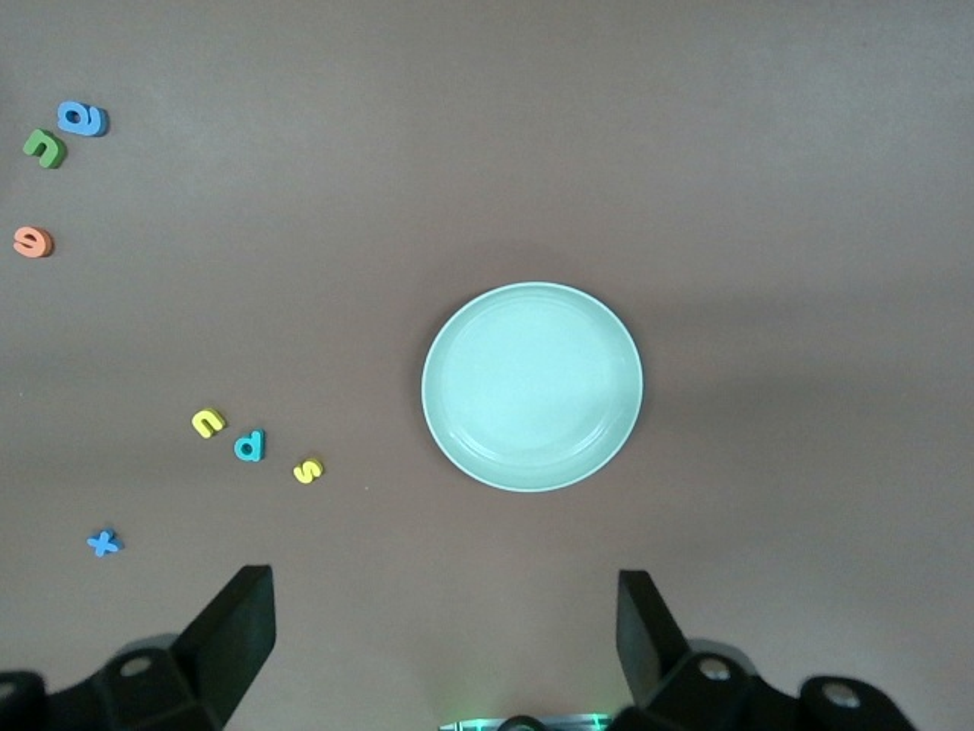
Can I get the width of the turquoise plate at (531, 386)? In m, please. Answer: 0.199 m
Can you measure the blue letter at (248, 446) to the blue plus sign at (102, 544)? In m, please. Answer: 0.187 m
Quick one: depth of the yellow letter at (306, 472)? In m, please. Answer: 0.570 m
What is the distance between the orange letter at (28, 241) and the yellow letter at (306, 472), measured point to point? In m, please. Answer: 0.311 m
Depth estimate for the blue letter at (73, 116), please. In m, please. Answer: 0.478 m
